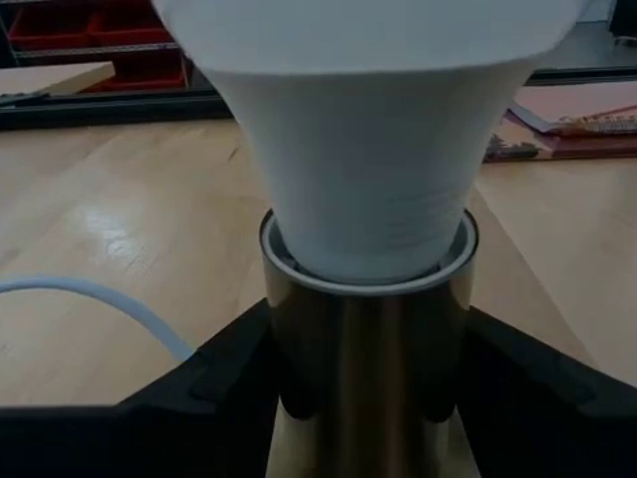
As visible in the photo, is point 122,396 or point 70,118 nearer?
point 122,396

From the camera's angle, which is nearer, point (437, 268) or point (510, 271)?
point (437, 268)

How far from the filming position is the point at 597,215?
225 millimetres

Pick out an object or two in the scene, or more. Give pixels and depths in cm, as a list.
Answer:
- brass socket tube (368, 359): 7.1 cm

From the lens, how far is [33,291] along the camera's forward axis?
0.190m

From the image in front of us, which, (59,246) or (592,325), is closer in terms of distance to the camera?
(592,325)

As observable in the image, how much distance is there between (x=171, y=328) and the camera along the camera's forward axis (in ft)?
0.537

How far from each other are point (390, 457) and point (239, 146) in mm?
310

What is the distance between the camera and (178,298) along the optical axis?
18.1 cm

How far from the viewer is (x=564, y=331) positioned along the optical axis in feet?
0.496

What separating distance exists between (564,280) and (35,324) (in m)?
0.216

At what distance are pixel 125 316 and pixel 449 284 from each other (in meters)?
0.146

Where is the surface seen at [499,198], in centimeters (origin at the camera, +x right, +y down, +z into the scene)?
(10.6, -2.4, 24.9)

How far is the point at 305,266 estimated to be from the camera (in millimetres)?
70

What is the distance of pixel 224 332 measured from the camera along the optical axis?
0.275ft

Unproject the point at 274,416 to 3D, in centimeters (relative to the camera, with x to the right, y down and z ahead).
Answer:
(-0.9, 3.7, 8.9)

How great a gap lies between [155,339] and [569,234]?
0.639 ft

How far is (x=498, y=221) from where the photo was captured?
0.742ft
